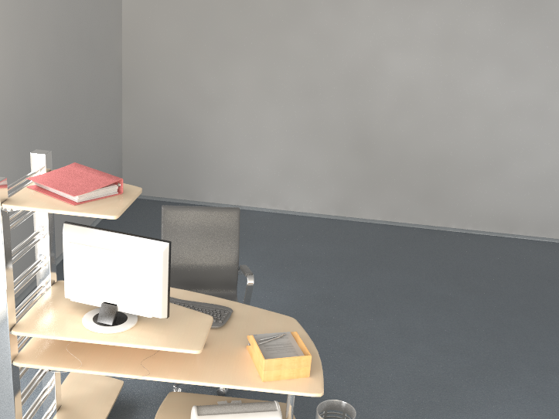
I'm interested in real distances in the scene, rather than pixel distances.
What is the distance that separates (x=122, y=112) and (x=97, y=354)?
4601 mm

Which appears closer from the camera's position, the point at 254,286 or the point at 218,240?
the point at 218,240

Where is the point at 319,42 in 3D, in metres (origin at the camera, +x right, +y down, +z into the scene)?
(0.41, -1.68, 7.00)

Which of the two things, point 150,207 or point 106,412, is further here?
point 150,207

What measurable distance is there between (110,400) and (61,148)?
8.65 ft

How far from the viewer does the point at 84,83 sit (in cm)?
619

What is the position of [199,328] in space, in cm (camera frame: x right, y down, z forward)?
(-37, 55, 318)

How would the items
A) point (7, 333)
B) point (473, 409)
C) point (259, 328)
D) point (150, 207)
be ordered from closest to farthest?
point (7, 333), point (259, 328), point (473, 409), point (150, 207)

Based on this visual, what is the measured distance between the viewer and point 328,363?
465 cm

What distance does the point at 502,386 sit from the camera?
453 cm

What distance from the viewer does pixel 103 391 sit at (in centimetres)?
393

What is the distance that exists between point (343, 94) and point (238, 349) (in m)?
4.33

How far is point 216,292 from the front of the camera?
4.41 m

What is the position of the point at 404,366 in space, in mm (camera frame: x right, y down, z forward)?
(872, 1090, 4692)

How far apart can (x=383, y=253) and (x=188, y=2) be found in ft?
10.4

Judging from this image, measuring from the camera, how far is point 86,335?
3049 millimetres

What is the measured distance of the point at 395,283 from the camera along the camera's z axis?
602cm

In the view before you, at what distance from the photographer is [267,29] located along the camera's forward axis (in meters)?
7.00

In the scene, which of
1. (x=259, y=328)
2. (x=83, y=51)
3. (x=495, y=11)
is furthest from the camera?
(x=495, y=11)

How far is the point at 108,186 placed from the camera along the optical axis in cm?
305

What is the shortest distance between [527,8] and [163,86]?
148 inches

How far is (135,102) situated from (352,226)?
8.63 feet

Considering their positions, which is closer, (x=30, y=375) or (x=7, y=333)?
(x=7, y=333)
